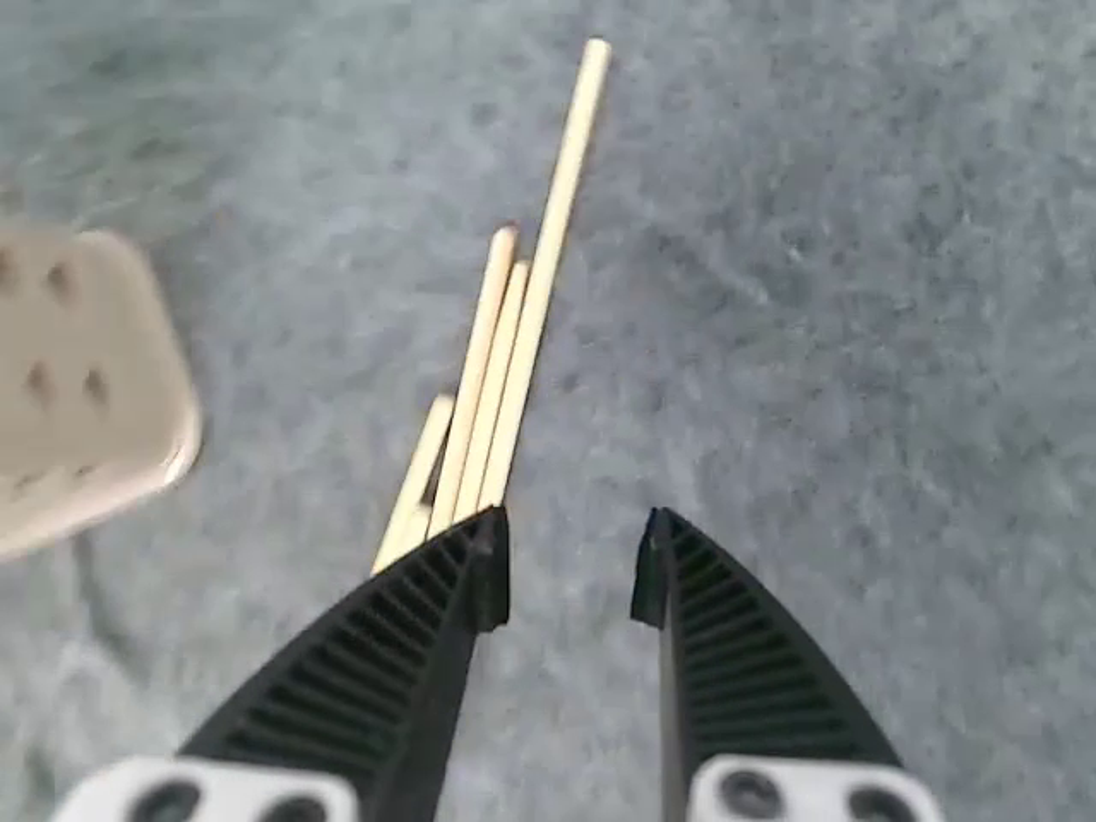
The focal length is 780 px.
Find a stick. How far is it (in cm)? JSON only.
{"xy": [595, 59], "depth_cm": 18.2}
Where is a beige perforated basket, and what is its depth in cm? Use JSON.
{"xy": [100, 420], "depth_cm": 17.5}
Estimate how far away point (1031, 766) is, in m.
0.169
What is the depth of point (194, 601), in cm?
21.2
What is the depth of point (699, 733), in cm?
8.3
